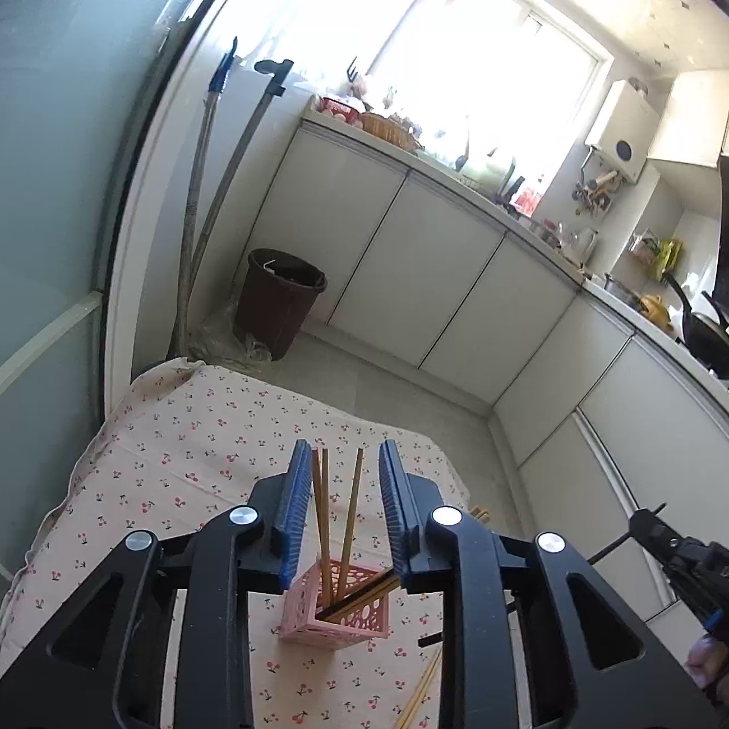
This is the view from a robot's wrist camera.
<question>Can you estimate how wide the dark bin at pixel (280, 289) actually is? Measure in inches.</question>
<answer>Approximately 8.3 in.</answer>
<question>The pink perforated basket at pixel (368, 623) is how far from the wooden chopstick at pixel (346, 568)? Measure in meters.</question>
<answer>Just about 0.064 m.</answer>
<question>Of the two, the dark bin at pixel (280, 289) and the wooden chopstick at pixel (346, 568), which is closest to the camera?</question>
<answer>The wooden chopstick is closer to the camera.</answer>
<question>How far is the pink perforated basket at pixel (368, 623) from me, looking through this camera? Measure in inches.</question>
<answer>Roughly 10.4 in from the viewpoint.</answer>
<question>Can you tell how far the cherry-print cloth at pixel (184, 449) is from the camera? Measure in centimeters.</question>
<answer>About 41.5 cm.</answer>
